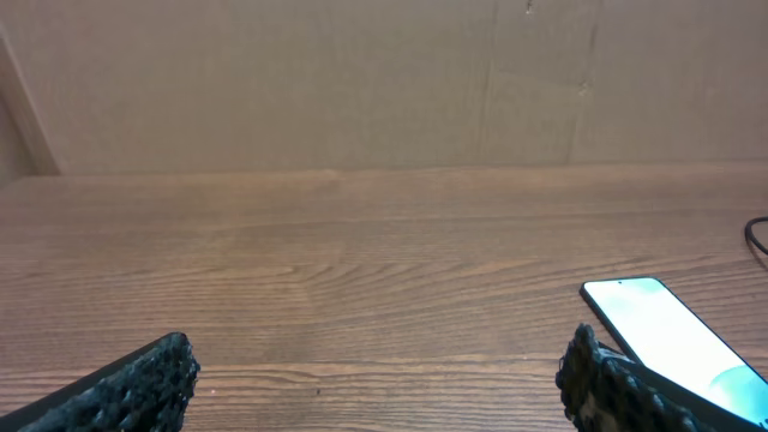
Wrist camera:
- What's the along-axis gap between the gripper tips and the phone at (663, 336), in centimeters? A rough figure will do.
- 16 cm
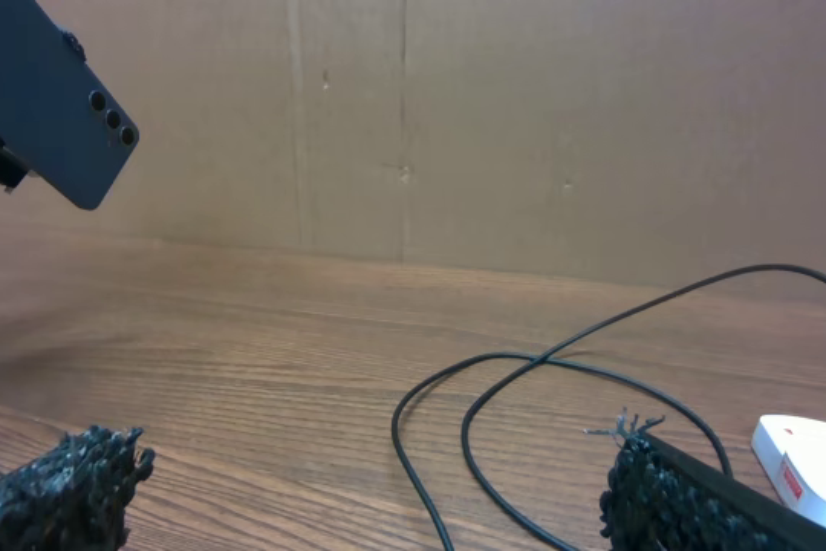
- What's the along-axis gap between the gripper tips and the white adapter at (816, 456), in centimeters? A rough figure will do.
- 16 cm
